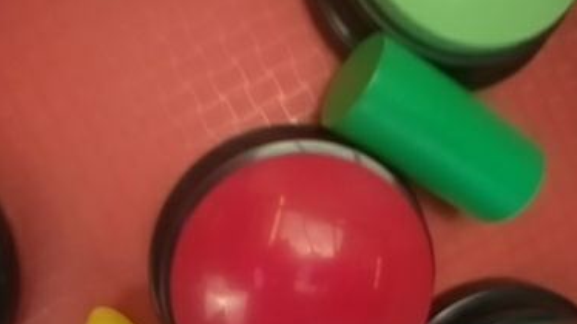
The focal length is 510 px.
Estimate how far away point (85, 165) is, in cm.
15.0
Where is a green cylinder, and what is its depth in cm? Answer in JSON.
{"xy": [395, 105], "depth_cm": 12.9}
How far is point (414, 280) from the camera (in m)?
0.135
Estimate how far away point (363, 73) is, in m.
0.131
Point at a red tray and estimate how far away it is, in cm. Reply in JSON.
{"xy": [65, 16], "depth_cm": 14.4}
